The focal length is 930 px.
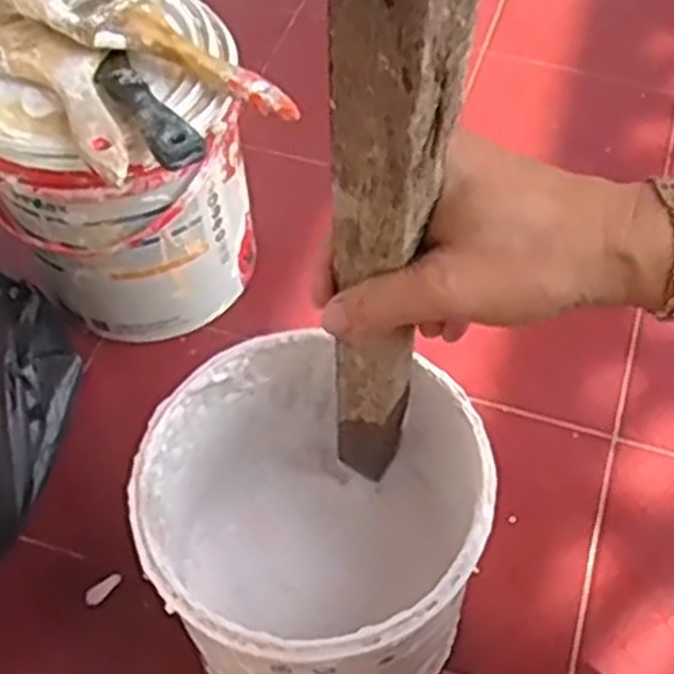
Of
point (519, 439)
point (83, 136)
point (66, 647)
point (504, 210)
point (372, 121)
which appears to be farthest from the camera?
point (519, 439)

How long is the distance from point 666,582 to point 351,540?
21.9cm

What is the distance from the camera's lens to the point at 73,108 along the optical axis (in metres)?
0.565

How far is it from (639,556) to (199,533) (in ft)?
0.977

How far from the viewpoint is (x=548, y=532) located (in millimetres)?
639

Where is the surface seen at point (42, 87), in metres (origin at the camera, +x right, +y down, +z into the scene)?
(-0.183, -0.156, 0.589)

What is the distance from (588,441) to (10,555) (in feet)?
1.355

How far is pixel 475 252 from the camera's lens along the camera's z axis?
1.064 ft

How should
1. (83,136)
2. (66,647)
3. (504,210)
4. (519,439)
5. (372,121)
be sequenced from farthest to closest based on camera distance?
(519,439), (66,647), (83,136), (504,210), (372,121)

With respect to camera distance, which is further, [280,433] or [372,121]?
[280,433]

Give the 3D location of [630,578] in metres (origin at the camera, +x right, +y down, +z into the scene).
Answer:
(0.199, 0.164, 0.619)

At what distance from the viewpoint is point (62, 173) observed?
58.3cm

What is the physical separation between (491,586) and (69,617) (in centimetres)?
28.0

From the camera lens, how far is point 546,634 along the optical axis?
60.0 cm

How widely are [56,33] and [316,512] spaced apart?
1.127 feet

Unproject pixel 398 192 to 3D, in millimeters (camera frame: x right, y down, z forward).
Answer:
(20, -47, 302)

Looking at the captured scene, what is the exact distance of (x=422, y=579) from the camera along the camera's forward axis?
1.872ft

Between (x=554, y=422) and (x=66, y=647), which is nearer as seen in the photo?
(x=66, y=647)

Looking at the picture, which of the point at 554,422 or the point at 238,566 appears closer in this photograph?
the point at 238,566

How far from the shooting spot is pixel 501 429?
2.249ft

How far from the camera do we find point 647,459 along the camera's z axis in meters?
0.673

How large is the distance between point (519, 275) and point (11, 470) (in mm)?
411

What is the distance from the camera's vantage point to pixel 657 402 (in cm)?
68.2
